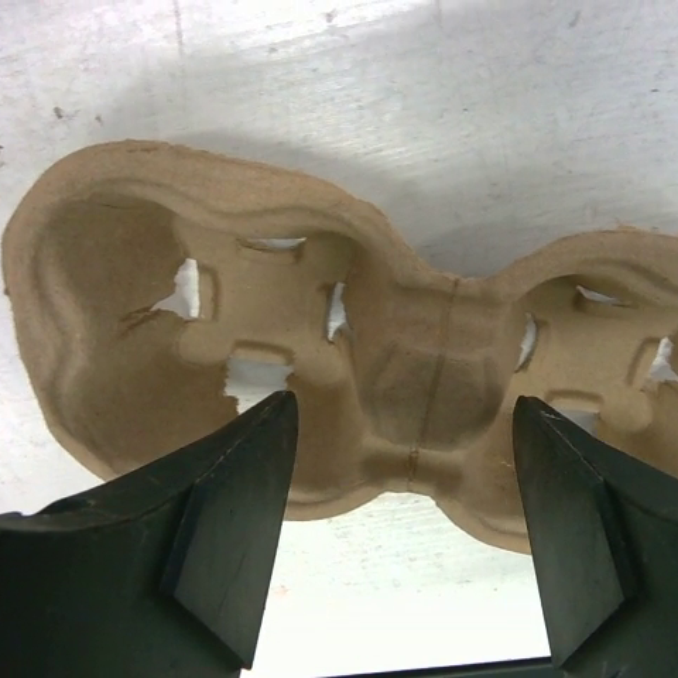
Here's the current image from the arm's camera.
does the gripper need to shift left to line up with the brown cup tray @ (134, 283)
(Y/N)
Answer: Y
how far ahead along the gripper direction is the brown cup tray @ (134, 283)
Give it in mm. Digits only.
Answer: 30
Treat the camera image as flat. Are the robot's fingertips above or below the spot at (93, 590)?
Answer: above
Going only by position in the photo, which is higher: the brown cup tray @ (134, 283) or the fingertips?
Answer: the brown cup tray @ (134, 283)
